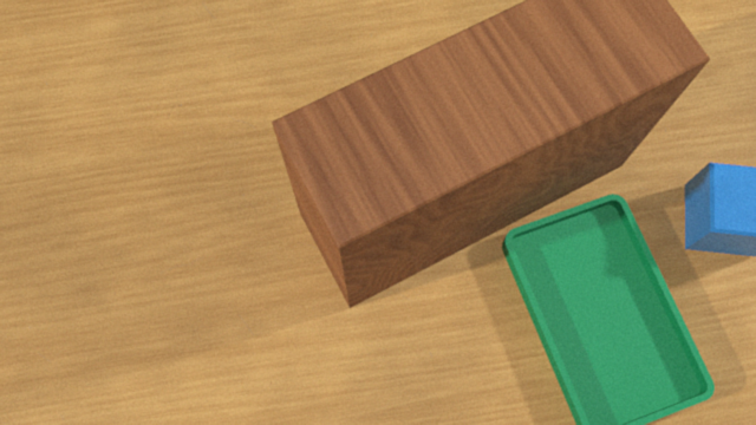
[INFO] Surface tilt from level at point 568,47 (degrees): 0
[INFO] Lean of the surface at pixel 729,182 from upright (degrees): 90
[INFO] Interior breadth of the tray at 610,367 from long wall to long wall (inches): 2.2
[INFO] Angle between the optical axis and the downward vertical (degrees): 17
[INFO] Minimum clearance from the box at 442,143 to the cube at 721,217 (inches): 1.3
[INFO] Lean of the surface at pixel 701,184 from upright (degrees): 0
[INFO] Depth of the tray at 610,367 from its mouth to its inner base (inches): 0.3
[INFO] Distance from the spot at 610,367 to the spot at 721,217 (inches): 3.3
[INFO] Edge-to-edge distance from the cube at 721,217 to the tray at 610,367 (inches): 0.8
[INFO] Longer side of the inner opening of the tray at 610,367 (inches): 3.8
